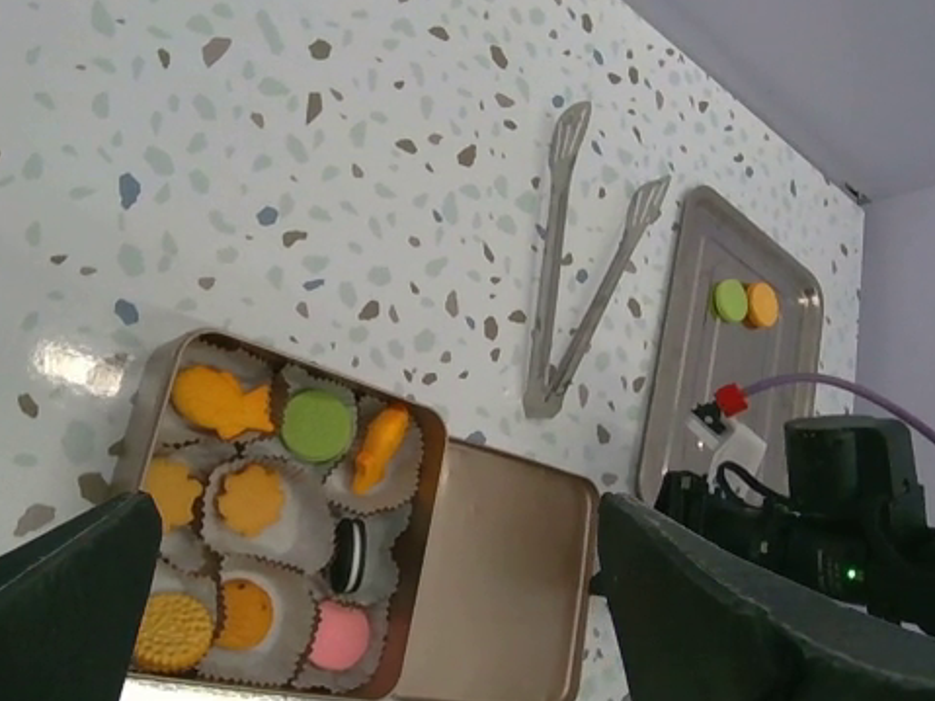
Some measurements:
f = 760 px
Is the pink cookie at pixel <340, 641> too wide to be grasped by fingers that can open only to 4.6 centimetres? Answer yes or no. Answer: no
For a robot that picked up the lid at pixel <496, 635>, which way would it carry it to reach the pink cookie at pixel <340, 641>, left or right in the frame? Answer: left
